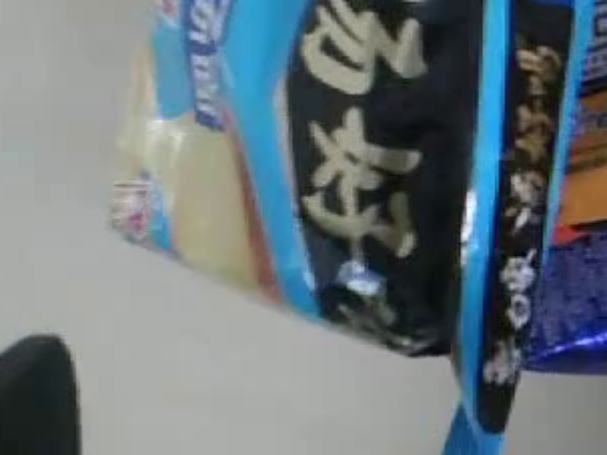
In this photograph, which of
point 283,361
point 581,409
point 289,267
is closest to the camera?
point 289,267

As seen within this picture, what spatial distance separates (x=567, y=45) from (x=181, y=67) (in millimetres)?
105

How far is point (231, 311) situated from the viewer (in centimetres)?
36.7

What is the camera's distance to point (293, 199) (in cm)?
19.9

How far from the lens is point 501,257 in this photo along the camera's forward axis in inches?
6.86

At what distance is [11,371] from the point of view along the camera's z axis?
108 mm

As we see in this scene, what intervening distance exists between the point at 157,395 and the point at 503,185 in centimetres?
25.0

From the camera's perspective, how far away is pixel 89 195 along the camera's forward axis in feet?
1.426

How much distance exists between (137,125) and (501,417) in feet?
0.434

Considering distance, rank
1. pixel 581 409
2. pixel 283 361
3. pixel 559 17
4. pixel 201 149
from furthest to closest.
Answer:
pixel 283 361 > pixel 581 409 > pixel 201 149 > pixel 559 17

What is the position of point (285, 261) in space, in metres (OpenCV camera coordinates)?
(-0.004, 0.007, 0.204)

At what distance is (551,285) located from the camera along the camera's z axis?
22.1cm

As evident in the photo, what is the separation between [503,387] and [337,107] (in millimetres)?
60

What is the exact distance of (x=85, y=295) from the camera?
0.432 m

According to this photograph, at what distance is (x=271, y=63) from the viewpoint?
20.3 cm

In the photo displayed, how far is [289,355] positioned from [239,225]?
0.441ft

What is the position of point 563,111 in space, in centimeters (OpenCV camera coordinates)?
(4.7, -2.1, 17.4)

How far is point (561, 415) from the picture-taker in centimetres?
27.0

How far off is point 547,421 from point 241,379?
12.5 cm

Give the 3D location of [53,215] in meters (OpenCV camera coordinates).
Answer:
(-0.109, -0.006, 0.452)

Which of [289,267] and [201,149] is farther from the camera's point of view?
[201,149]

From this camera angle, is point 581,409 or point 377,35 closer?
point 377,35

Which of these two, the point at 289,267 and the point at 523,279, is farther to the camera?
the point at 289,267
